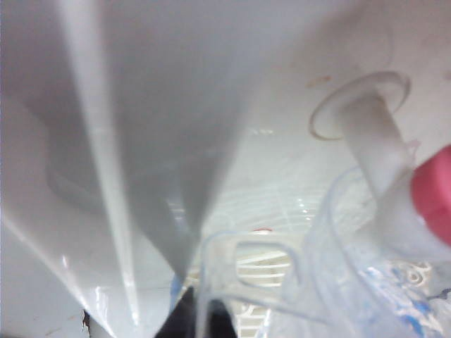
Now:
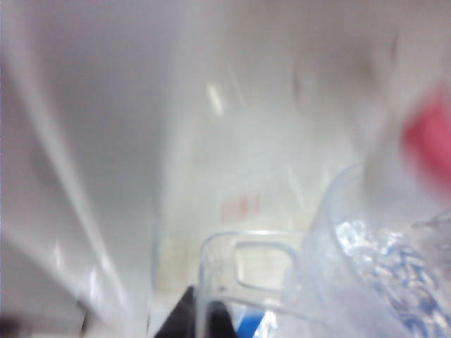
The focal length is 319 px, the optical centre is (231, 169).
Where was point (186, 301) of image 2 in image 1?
on the gripper
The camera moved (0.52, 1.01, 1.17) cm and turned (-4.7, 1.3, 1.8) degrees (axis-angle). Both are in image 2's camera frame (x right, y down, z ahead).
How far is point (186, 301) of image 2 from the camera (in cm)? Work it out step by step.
Match in image 1: it moves with the camera, so can't triangulate
Estimated depth ~ 8.8 cm
